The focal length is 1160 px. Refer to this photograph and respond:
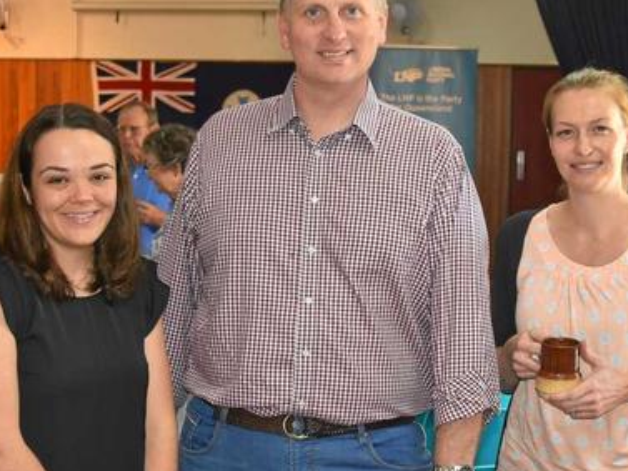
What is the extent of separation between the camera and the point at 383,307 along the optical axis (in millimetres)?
2206

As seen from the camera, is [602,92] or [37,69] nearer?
[602,92]

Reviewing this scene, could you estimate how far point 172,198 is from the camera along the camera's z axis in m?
5.25

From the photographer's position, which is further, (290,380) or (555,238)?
(555,238)

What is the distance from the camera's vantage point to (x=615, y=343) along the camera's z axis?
2.43 meters

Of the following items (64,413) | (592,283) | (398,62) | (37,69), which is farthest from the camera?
(37,69)

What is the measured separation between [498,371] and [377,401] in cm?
44

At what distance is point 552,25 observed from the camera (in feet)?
31.6

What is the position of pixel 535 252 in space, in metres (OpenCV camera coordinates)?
(0.49, 0.04, 2.56)

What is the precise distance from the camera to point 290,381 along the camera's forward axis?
2170 mm

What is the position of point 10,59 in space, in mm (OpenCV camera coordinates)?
(-2859, -1665, 10978)

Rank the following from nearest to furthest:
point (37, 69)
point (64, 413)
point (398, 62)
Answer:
1. point (64, 413)
2. point (398, 62)
3. point (37, 69)

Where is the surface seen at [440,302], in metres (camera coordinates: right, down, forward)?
(0.24, 0.13, 2.20)

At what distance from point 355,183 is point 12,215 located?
641 mm

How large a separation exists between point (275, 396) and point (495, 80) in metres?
9.07

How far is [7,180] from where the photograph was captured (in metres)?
2.15

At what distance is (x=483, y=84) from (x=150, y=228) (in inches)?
246

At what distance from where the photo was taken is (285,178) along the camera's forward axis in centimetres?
225

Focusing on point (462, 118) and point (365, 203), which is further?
point (462, 118)

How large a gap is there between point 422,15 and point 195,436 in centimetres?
890

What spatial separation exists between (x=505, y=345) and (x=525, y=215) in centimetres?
32

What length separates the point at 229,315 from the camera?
223cm

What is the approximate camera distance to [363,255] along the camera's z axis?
2186 millimetres
